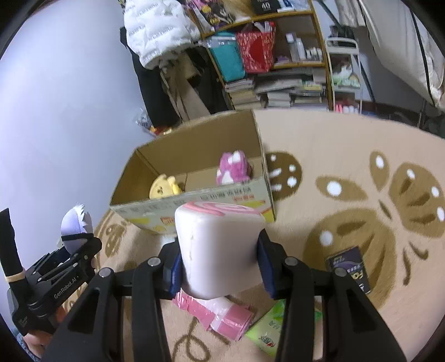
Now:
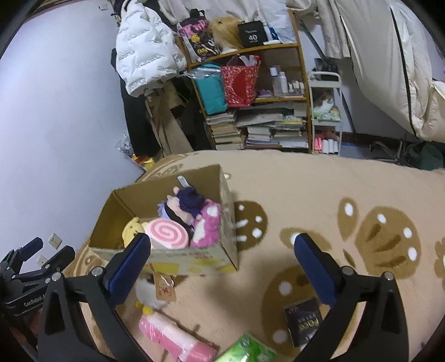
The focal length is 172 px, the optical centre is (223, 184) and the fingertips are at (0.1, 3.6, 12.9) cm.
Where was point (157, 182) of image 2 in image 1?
[185, 133]
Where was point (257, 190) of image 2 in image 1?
[288, 142]
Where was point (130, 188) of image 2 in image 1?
[154, 144]
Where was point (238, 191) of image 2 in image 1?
[268, 143]
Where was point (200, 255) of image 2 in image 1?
[241, 194]
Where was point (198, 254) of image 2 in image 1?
[239, 192]
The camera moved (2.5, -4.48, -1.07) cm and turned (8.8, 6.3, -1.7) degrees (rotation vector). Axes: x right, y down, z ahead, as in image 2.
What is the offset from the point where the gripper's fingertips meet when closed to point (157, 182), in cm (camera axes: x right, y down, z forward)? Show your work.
In image 1: (185, 133)
Lens distortion: too large to triangulate
Depth by eye ≈ 30.3 cm
Right of the camera ≈ -12.2 cm
Down from the camera ≈ -0.4 cm
Offset = (right, down, depth) − fingertips = (-12.2, -0.4, 30.3) − (0.1, 3.6, 12.9) = (-12.3, -4.0, 17.4) cm
If I closed now, would that point be between the fingertips? no
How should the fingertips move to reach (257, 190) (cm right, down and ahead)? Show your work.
In image 1: (288, 142)
Lens distortion: too large to triangulate
Depth by eye ≈ 37.2 cm
Right of the camera ≈ 7.7 cm
Down from the camera ≈ 1.3 cm
Offset = (right, down, depth) − fingertips = (7.7, 1.3, 37.2) − (0.1, 3.6, 12.9) = (7.6, -2.3, 24.3) cm
If I closed now, would that point be between the fingertips? no
